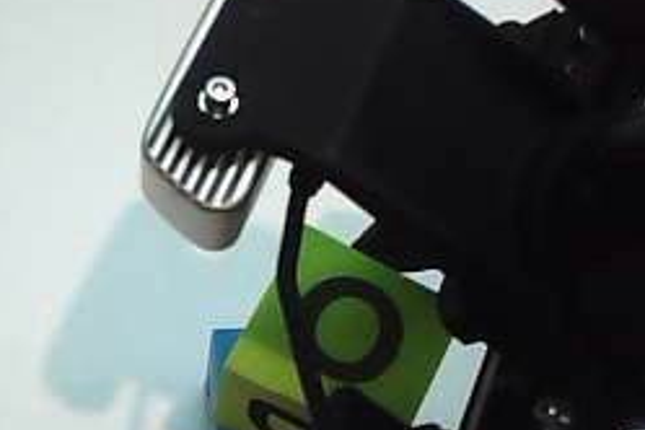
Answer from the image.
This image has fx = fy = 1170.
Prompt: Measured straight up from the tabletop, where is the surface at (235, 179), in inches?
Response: It's 7.8 inches up.

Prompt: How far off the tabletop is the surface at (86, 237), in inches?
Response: Its height is 0.0 inches.

